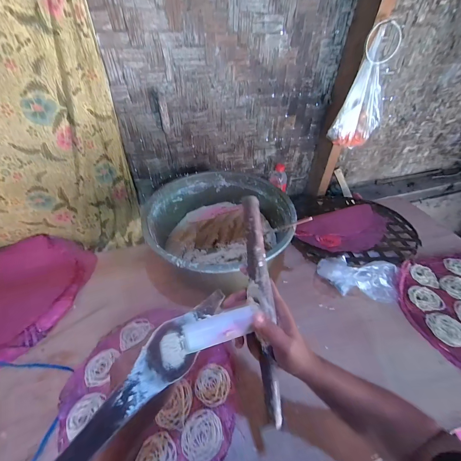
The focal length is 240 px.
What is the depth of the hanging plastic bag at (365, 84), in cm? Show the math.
Opposite edges: (384, 29), (330, 140)
Real size: about 36.8 cm
Size in pixels = sqrt((384 - 330)^2 + (140 - 29)^2) = 123 px
Distance from the camera = focal length * real size / size in pixels = 240 * 36.8 / 123 = 71.8 cm
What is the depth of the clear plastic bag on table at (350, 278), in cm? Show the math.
Opposite edges: (316, 272), (396, 280)
Real size: about 21.0 cm
Size in pixels = sqrt((396 - 316)^2 + (280 - 272)^2) = 80 px
Distance from the camera = focal length * real size / size in pixels = 240 * 21.0 / 80 = 63.0 cm
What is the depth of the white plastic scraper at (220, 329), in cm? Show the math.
Opposite edges: (183, 336), (258, 310)
Real size: about 9.9 cm
Size in pixels = sqrt((258 - 183)^2 + (336 - 310)^2) = 79 px
Distance from the camera = focal length * real size / size in pixels = 240 * 9.9 / 79 = 30.1 cm
